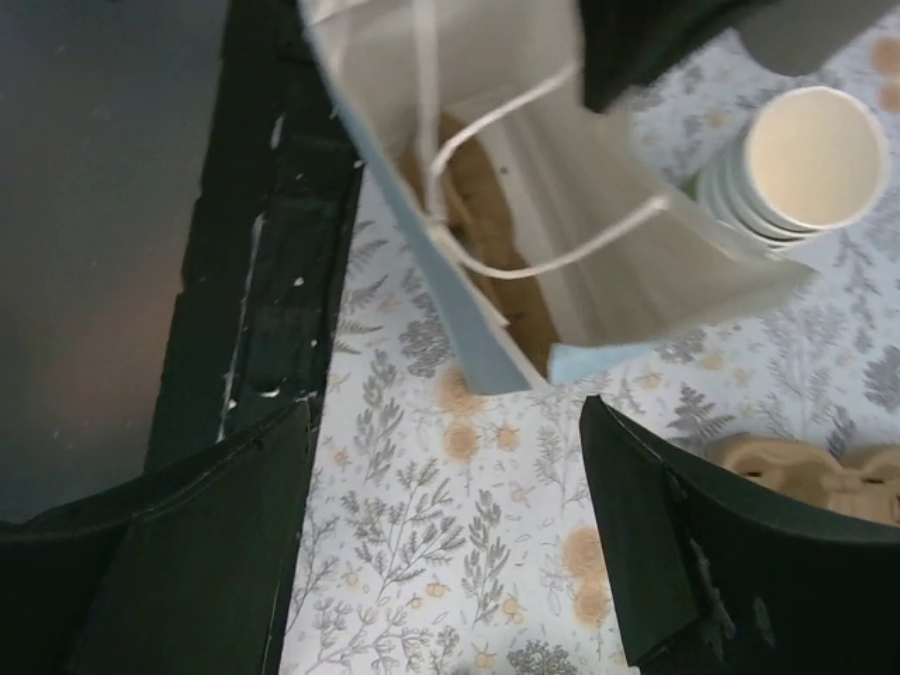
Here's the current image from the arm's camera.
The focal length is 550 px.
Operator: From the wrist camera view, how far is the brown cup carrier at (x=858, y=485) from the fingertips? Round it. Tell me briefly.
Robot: From the end effector fingertips to the brown cup carrier at (x=858, y=485) it is 42 cm.
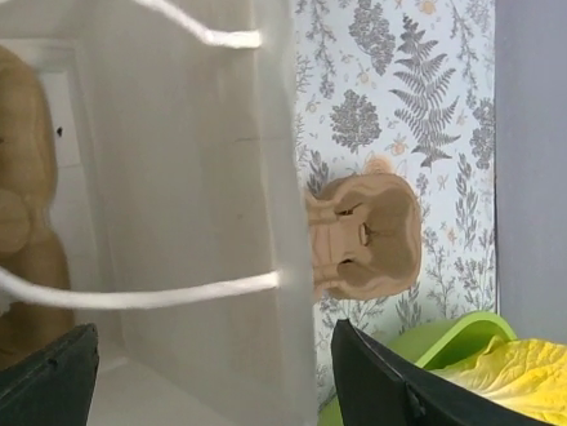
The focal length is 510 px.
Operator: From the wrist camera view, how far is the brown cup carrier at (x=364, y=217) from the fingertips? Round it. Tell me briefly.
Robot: From the end effector fingertips to the brown cup carrier at (x=364, y=217) it is 36 cm.
